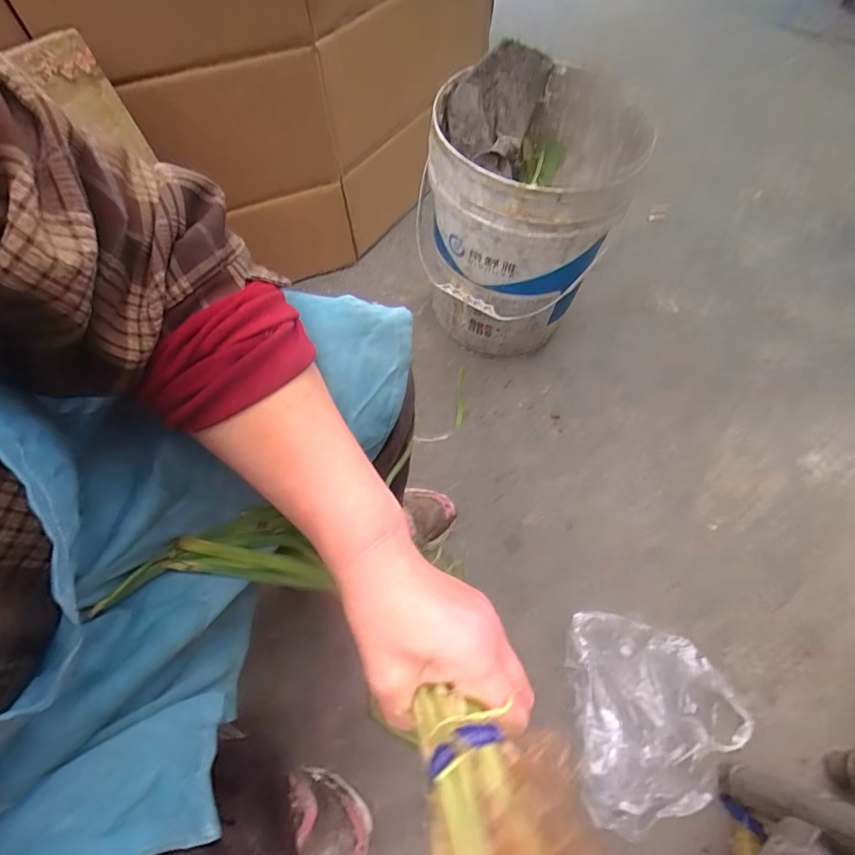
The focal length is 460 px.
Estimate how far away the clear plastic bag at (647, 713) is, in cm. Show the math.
Opposite edges: (637, 620), (637, 842)
Physical span: about 29.0 cm
Apparent span = 842 - 620 = 222 px
Distance = focal length * physical span / apparent span = 460 * 29.0 / 222 = 60.1 cm
